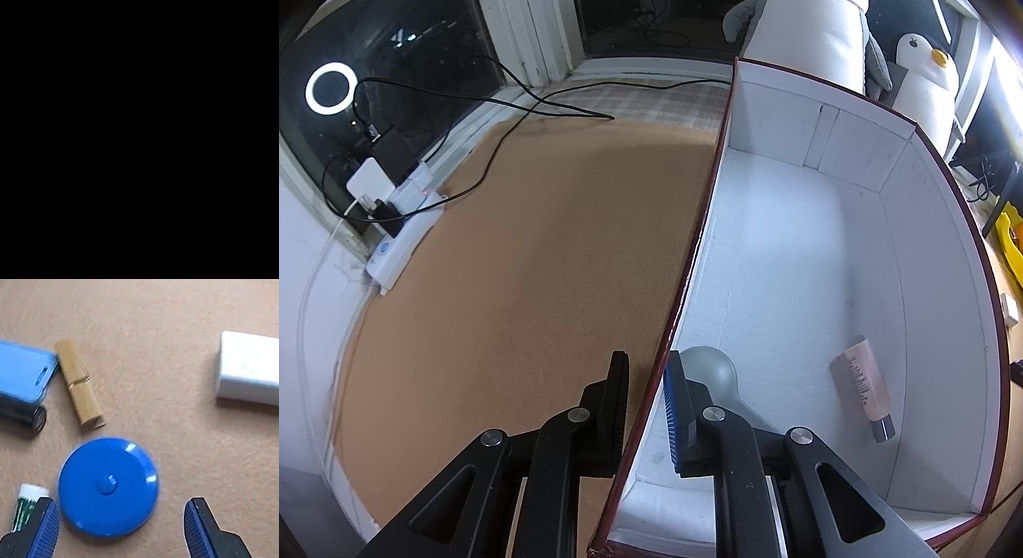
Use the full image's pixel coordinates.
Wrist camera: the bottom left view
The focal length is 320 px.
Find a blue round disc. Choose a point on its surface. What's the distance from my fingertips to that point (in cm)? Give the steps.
Where the fingertips would meet: at (123, 510), depth ≈ 12.9 cm
Blue round disc: at (109, 472), depth ≈ 15.3 cm
Forward = object depth - fingertip depth = 15.3 - 12.9 = 2.4 cm
Right of the fingertips ≈ -0.7 cm
Down from the fingertips ≈ -1.2 cm
Straight-line distance = √(forward² + right² + down²) = √(2.4² + (-0.7)² + (-1.2)²) = 2.8 cm
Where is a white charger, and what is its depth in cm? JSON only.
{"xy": [261, 372], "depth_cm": 15.3}
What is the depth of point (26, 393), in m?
0.19
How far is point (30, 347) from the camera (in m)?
0.21
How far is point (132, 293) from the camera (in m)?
0.22
